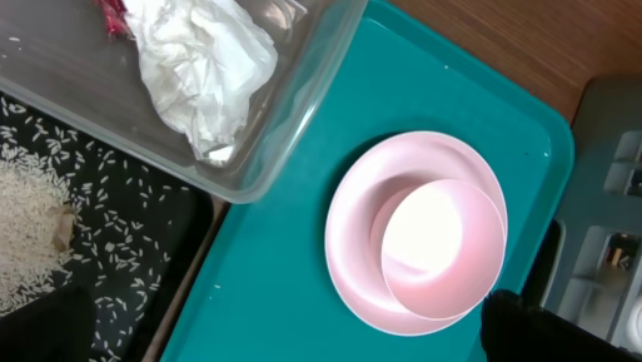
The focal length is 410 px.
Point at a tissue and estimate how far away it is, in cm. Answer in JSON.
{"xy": [207, 51], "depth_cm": 30.0}
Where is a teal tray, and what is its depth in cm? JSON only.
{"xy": [268, 330], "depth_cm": 35.9}
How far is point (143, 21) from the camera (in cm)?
28.4
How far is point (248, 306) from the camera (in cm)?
35.4
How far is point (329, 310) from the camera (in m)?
0.372
